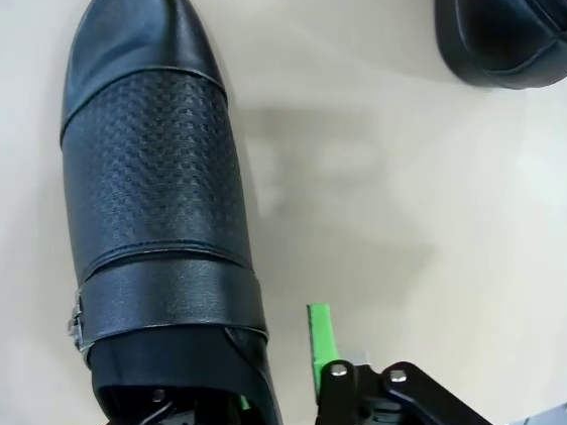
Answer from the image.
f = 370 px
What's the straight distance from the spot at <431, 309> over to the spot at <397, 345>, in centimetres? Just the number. 3.3
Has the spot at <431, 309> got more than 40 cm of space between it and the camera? no
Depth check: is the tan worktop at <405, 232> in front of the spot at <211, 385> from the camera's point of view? no
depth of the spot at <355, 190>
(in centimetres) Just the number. 19.9
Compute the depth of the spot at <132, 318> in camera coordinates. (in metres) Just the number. 0.108
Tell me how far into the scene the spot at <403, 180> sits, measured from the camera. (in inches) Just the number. 7.9
